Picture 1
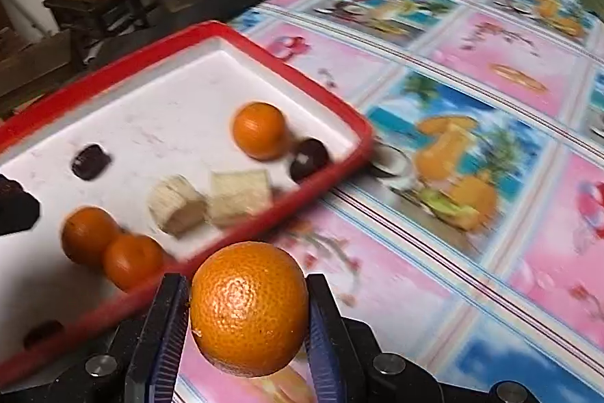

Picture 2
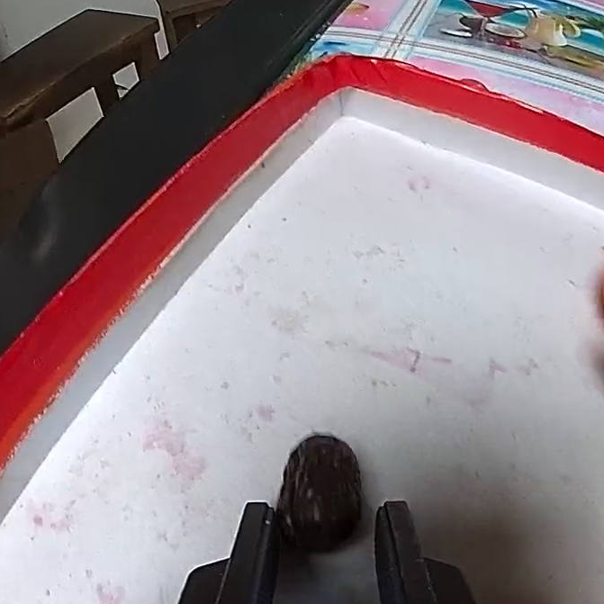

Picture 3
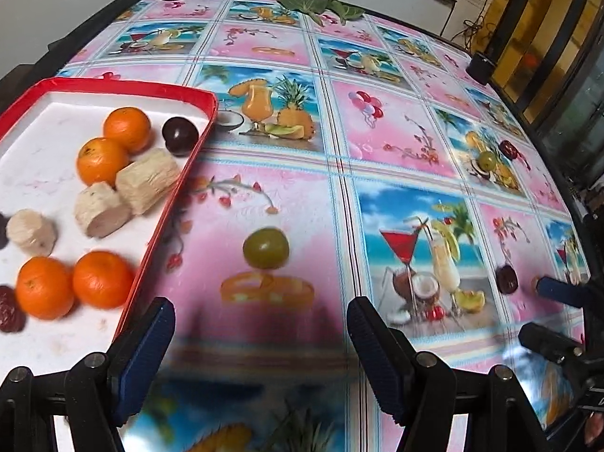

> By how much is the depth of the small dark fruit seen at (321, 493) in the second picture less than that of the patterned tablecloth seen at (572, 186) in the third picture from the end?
100 mm
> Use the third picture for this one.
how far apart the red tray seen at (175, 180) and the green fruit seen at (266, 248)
71 mm
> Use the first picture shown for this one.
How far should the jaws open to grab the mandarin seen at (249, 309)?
31 mm
